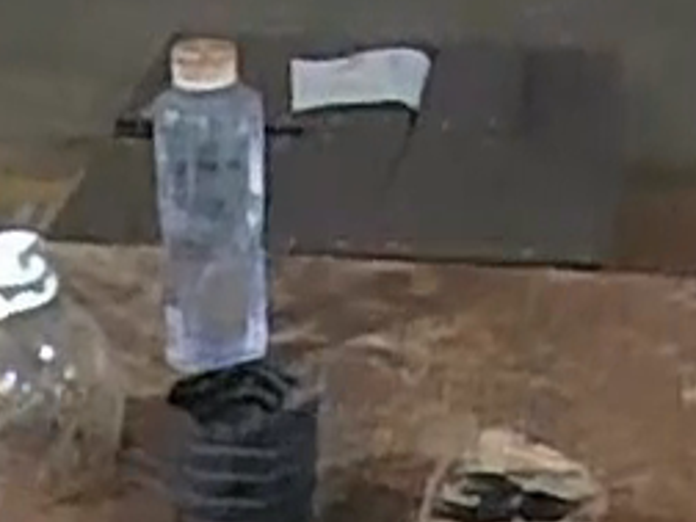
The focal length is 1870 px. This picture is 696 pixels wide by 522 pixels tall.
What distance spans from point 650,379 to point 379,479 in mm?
155

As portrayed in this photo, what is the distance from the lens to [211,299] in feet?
3.225

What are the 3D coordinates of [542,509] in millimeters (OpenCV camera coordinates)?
(80, 103, 788)

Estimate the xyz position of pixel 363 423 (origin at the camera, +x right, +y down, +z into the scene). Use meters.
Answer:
(0.007, 0.082, 0.943)

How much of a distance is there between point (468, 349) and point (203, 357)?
140mm

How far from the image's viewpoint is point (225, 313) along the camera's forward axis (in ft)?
3.227

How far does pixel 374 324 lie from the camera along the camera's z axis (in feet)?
3.402

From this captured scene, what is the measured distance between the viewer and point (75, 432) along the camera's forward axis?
2.902 feet

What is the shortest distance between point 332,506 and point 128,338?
202 millimetres

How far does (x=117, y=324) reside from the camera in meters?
1.049

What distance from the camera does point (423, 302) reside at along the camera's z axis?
1.052m

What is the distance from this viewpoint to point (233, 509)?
841 mm

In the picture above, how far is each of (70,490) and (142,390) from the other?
0.438ft

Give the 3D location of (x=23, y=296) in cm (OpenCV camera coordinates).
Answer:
(-15.0, 1.6, 85.9)

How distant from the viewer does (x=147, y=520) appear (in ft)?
2.809

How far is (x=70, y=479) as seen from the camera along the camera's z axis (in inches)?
34.95
